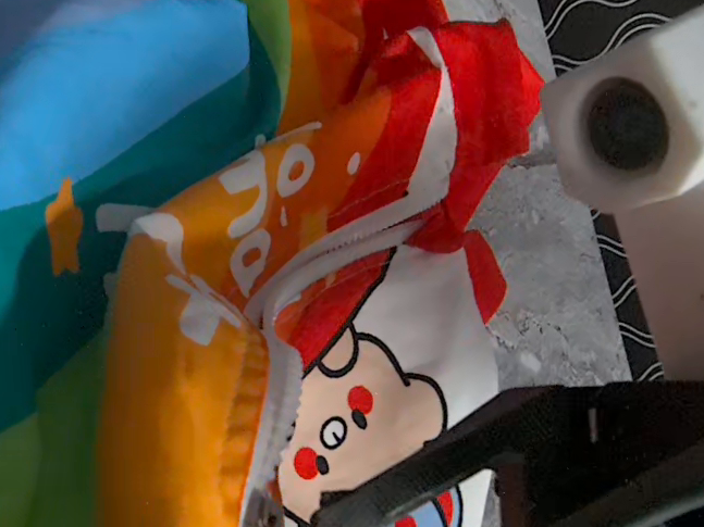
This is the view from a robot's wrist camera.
lens-to-pixel (303,290) distance	23.9 cm.
pixel (550,437) distance from viewpoint	19.8 cm.
pixel (518,1) z distance from camera	66.8 cm.
pixel (395,368) → pixel (518,1) length	44.9 cm.
pixel (550,437) → pixel (303,290) length	8.4 cm.
